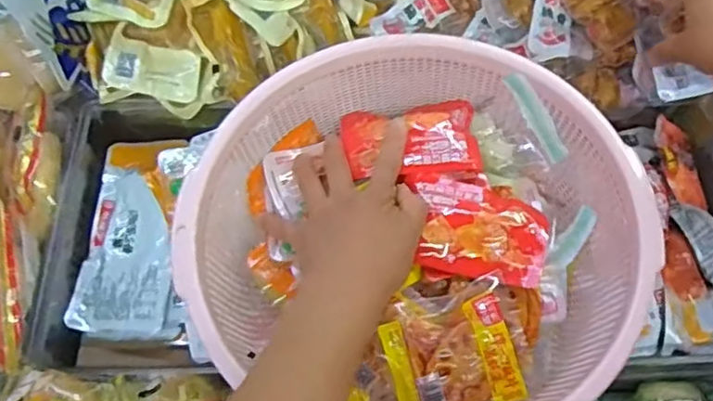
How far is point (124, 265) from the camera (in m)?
0.555
